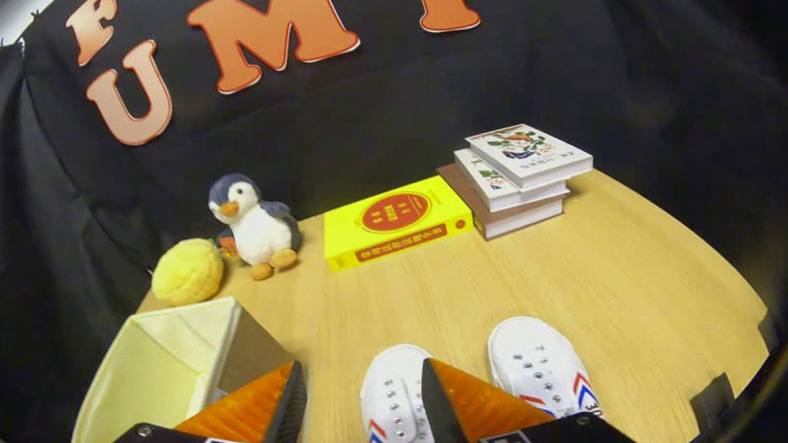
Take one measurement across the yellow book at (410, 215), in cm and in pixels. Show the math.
Physical span: about 26.3 cm
Endpoints: (324, 244), (461, 199)
Apparent span = sqrt((461 - 324)^2 + (244 - 199)^2) = 144 px
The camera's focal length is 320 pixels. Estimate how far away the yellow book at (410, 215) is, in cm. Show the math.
Depth = focal length * physical span / apparent span = 320 * 26.3 / 144 = 58.4 cm
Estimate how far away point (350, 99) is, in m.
0.680
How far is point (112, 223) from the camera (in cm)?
86.8
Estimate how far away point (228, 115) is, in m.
0.704
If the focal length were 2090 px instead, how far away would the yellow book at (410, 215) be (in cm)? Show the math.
Depth = focal length * physical span / apparent span = 2090 * 26.3 / 144 = 381.7 cm
